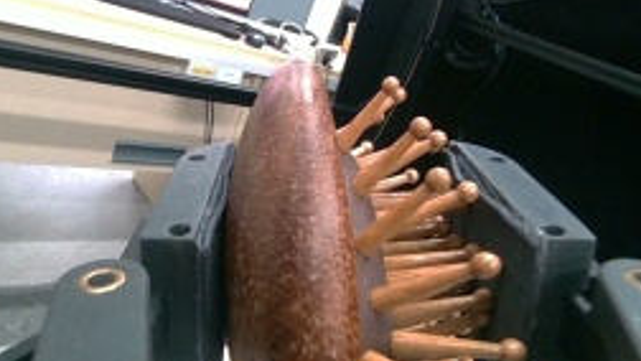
Is the ball-tipped wooden bristles at 426,291 or point 426,80 the nearer one? Reply in plain English. The ball-tipped wooden bristles at 426,291 sits closer.
Which is further off, point 13,222 or point 578,240? Reply in plain English. Farther: point 13,222
Compute the depth of point 510,64 in camera coordinates. Reply in plain English. It's roughly 1.4m from the lens.
Looking at this photo, what's the depth of point 530,11? Reply in plain English. Estimated at 1.4m.
What's the camera depth reading for point 225,36? Reply in plain English. The depth is 1.6m.
